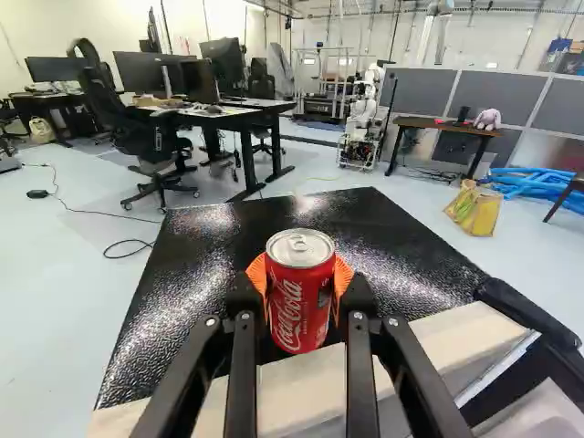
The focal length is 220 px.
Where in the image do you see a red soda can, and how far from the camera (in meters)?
[300, 315], 0.181 meters

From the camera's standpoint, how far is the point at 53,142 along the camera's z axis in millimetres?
3660

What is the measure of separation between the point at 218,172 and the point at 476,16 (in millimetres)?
7716

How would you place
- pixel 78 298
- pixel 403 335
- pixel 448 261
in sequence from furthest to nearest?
pixel 78 298 → pixel 448 261 → pixel 403 335

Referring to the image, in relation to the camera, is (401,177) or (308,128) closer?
(401,177)

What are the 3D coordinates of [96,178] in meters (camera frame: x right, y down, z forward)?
(-2.364, -0.564, 2.476)

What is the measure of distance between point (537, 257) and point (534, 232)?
424 millimetres

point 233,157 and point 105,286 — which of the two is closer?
point 105,286

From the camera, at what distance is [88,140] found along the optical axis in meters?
3.80

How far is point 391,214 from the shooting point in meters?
0.44

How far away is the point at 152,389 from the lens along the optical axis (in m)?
0.19

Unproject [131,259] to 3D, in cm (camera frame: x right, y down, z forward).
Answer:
(-111.9, 21.5, 143.2)

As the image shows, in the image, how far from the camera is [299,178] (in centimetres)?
269.3

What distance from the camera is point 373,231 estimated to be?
0.39 m

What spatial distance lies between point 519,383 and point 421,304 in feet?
0.50

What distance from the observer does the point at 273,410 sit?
17.7cm

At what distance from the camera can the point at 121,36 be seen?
418.9cm

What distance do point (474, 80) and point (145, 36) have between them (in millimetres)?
6162
